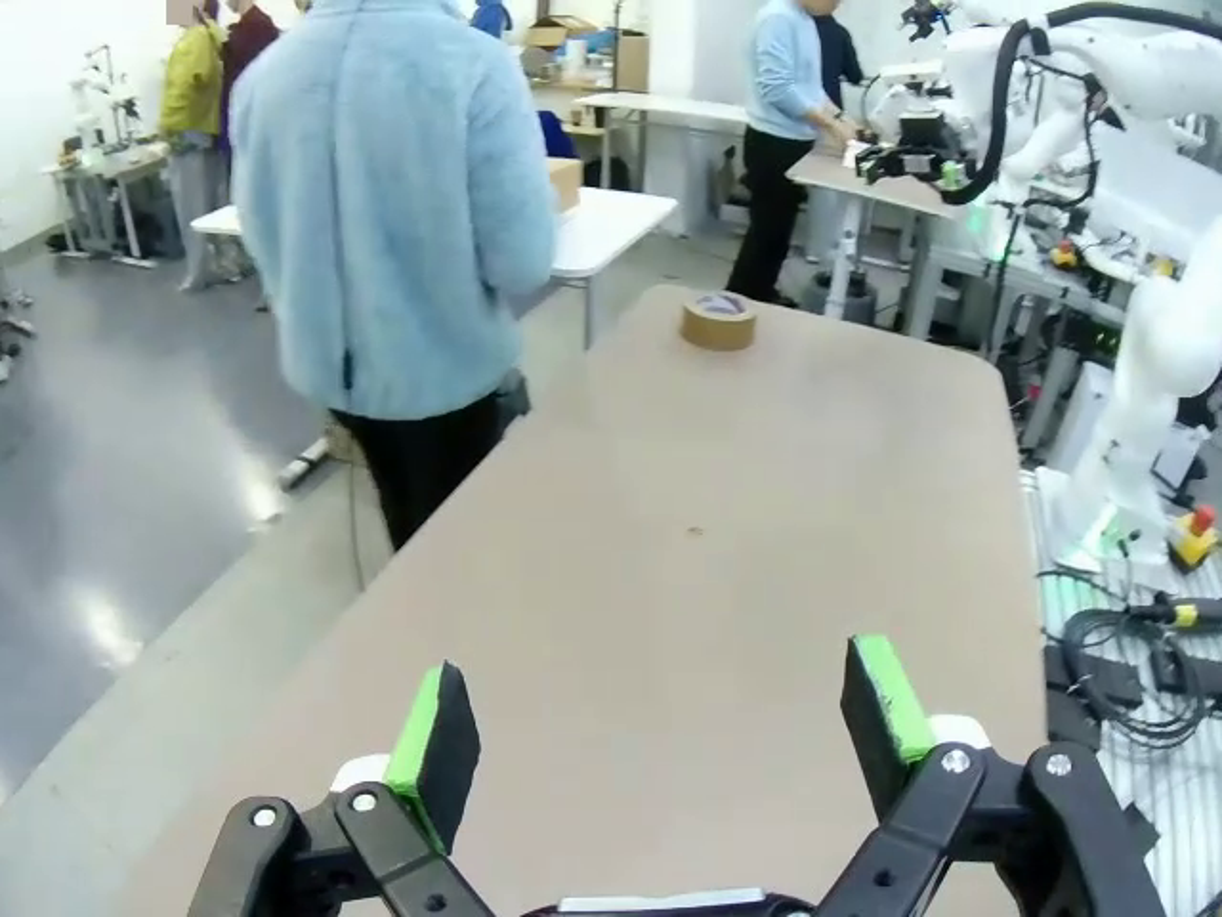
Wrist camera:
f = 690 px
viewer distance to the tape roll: 94.1 centimetres
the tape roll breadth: 10.6 centimetres
